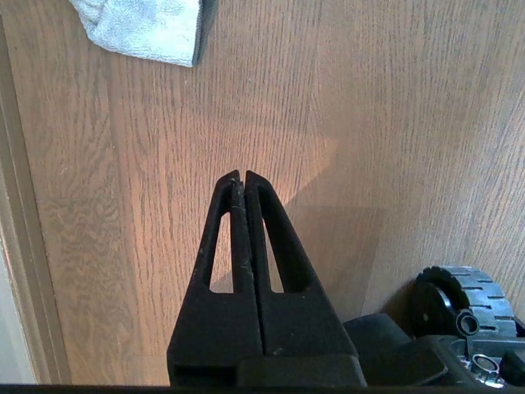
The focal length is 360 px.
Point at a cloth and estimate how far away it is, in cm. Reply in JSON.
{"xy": [147, 29], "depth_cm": 39.1}
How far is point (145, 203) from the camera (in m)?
0.499
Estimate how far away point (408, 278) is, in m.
0.550
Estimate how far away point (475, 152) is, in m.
0.467
